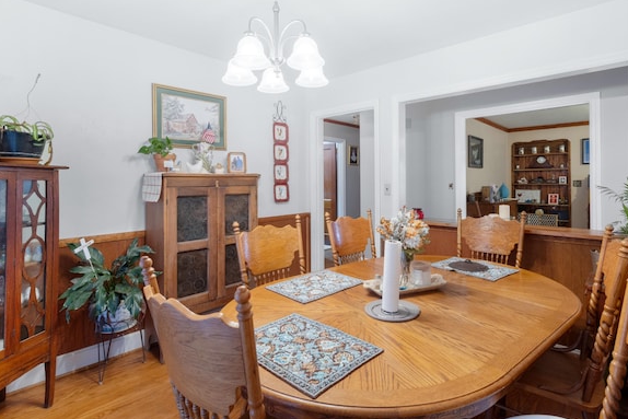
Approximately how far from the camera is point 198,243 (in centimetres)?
271

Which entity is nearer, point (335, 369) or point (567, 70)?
point (335, 369)

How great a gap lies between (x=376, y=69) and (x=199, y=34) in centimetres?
162

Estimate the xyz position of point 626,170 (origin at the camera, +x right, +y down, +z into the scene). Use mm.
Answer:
(2728, -344, 3015)

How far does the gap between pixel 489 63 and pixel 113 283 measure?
3.15 m

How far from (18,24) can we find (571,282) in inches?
155

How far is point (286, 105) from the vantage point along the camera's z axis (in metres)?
3.80

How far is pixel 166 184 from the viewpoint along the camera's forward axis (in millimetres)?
2527

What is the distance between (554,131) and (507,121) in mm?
1271

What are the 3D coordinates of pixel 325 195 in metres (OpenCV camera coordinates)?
(0.21, -0.26, 6.40)

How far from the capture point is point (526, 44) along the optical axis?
2.52 m

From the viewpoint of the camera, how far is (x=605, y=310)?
1.23m

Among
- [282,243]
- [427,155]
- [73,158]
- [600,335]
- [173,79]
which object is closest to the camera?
[600,335]

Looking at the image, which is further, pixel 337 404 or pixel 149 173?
pixel 149 173

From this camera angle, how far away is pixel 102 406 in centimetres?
209

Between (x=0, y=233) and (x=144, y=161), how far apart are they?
1.12 m

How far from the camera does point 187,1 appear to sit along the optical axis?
2.23 m

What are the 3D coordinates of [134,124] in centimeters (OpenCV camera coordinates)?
(-135, -64, 274)

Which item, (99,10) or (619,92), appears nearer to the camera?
(99,10)

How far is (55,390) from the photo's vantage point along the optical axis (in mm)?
2265

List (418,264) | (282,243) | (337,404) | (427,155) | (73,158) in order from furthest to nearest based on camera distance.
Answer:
(427,155) → (73,158) → (282,243) → (418,264) → (337,404)

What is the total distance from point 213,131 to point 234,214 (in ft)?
2.69

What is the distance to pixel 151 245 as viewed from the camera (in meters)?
2.72
